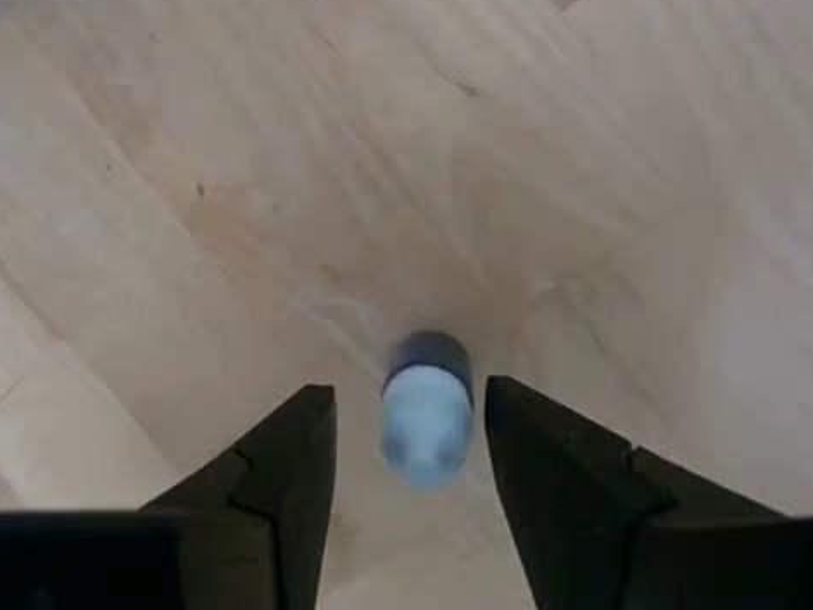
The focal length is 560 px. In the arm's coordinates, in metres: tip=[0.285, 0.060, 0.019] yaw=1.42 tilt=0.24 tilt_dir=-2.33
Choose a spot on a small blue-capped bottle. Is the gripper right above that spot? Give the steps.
Small blue-capped bottle: at (427, 391)
Spot straight below the gripper: (411, 395)
Gap right in the image ≈ 0.004 m
Gap up in the image ≈ 0.004 m
Image right, in the arm's axes = (cos(yaw), sin(yaw)) = (cos(1.42), sin(1.42)) = (0.150, 0.989)
Image up, in the arm's axes = (-sin(yaw), cos(yaw)) = (-0.989, 0.150)
Move = gap right * image right + gap up * image up = 0.004 * (0.150, 0.989) + 0.004 * (-0.989, 0.150) = (-0.003, 0.005) m
New position = tip + move = (0.285, 0.060) + (-0.003, 0.005) = (0.282, 0.065) m
Distance to move = sqrt((-0.003)^2 + 0.005^2) = 0.006 m
Lined up (within 0.02 m)? 0.006 < 0.02, so yes
